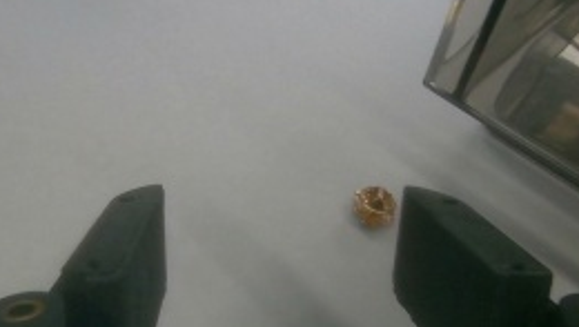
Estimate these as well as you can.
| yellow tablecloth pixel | Not in frame. |
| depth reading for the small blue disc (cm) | Not in the image. |
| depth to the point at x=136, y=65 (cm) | 19.4 |
